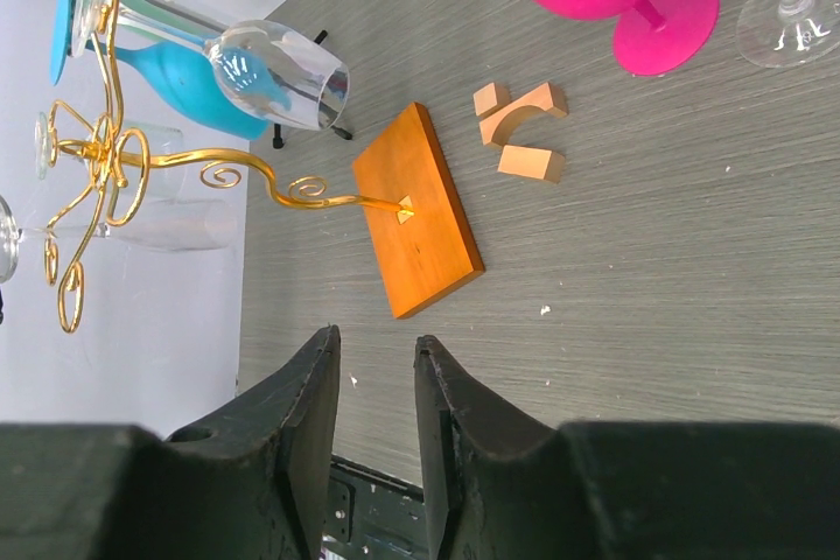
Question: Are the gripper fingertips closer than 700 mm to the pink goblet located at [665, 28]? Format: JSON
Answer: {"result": true}

